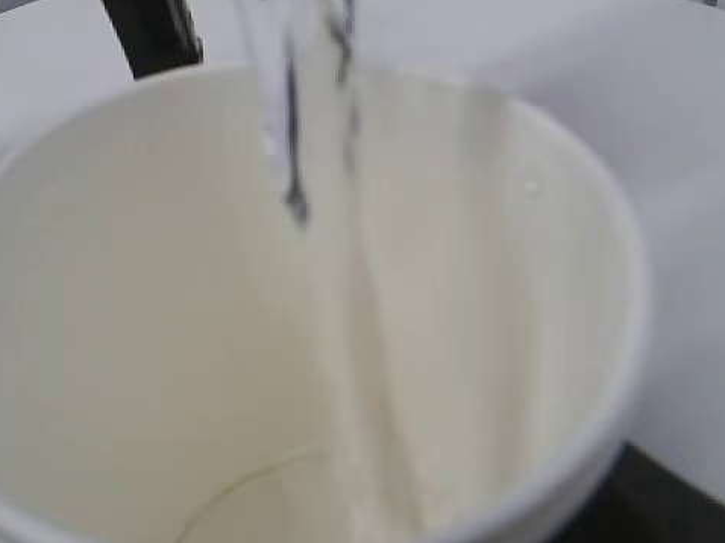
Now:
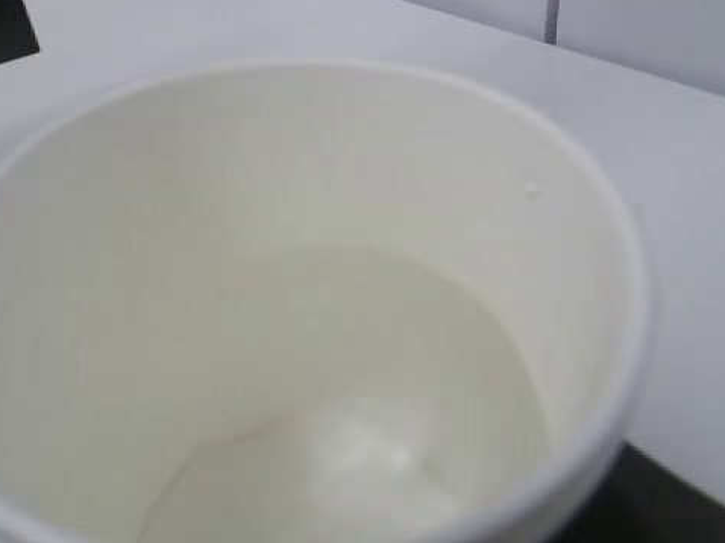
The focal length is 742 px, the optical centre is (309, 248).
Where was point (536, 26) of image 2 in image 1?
out of view
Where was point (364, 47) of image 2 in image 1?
[501, 7]
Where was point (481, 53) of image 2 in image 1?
[632, 13]
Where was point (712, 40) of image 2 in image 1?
out of view
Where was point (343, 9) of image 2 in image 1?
out of view
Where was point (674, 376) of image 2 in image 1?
out of view
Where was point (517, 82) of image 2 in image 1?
[674, 43]
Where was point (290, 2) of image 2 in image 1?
out of view
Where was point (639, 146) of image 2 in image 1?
out of view
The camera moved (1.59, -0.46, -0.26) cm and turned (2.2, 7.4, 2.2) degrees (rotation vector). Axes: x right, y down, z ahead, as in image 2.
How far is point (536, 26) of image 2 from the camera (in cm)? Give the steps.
Same point in image 1: out of view, so can't triangulate
Depth ≈ 42.6 cm
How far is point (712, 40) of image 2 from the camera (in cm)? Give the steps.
Same point in image 1: out of view, so can't triangulate
Depth ≈ 35.0 cm
